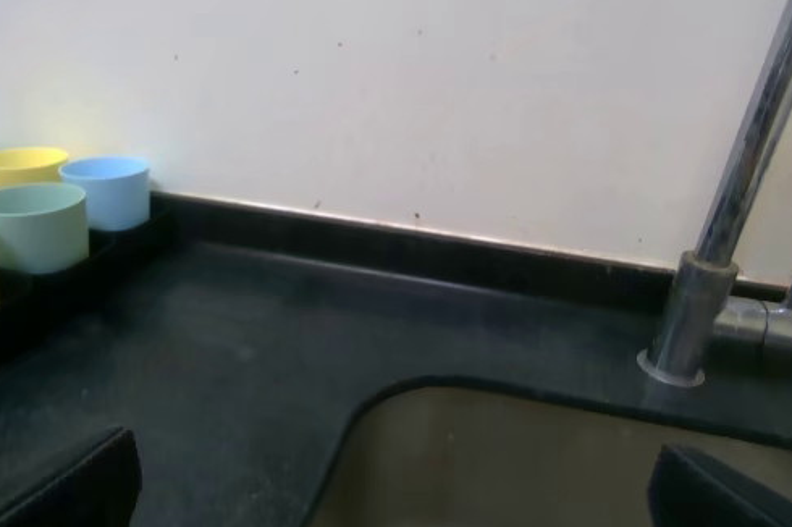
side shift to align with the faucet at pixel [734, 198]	right: 211 mm
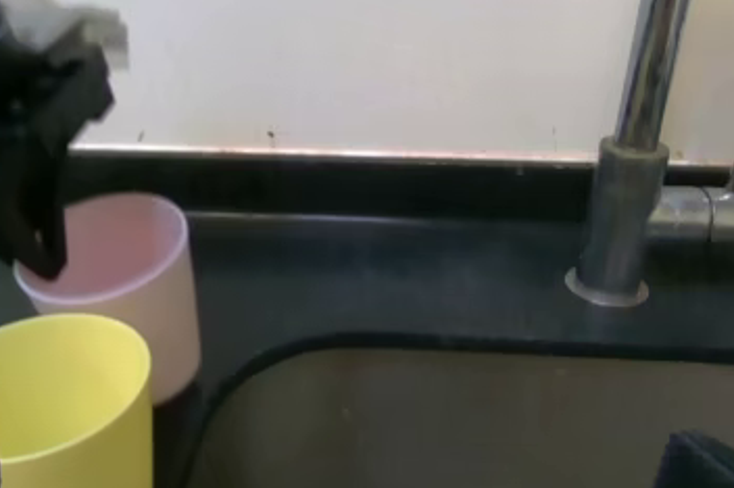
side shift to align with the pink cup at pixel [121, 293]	left: 90 mm
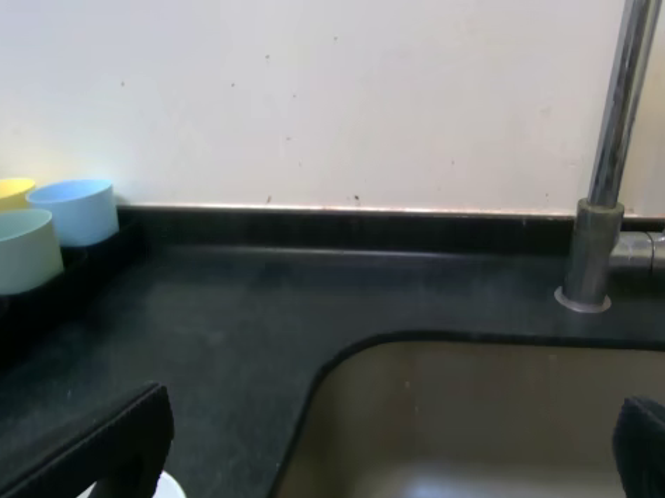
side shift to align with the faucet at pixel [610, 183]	right: 164 mm
